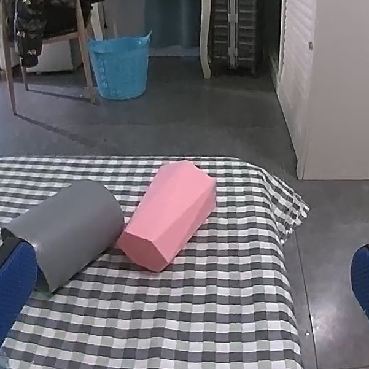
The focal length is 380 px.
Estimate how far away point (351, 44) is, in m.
1.083
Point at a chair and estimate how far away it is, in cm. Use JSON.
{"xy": [49, 28], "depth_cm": 168.7}
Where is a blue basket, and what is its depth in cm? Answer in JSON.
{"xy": [120, 68], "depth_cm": 195.2}
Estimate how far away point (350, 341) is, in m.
0.731
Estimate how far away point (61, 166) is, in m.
0.486
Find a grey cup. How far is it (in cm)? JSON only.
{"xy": [74, 234], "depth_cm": 29.7}
